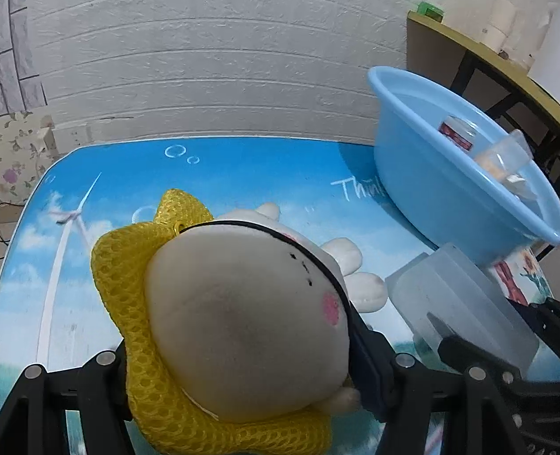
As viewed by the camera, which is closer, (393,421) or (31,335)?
(393,421)

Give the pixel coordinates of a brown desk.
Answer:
(510,64)

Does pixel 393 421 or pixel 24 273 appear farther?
pixel 24 273

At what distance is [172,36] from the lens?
1.440ft

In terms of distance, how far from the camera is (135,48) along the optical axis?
1.419 feet

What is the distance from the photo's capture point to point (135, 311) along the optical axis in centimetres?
6.8

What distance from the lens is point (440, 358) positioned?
0.14 m

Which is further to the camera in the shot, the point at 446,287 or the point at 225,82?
the point at 225,82

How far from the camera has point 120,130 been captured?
582 mm

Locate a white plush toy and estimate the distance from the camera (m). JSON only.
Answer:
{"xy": [247, 327], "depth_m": 0.065}

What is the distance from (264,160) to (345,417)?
0.696ft

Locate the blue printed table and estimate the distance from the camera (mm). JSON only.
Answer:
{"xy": [252, 171], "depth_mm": 229}

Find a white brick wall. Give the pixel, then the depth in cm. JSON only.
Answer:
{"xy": [208, 47], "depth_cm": 48.4}

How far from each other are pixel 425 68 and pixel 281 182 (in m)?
0.71

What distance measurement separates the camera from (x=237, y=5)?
42.0 cm

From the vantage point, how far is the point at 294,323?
0.07 metres

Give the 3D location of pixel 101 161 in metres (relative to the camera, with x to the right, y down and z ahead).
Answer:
(-0.164, -0.063, 0.207)

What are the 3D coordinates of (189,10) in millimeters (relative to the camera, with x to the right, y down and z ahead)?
(-172, -447, 403)

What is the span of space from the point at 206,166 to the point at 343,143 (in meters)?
0.16

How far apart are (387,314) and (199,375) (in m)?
0.14

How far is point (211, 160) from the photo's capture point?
0.754 ft
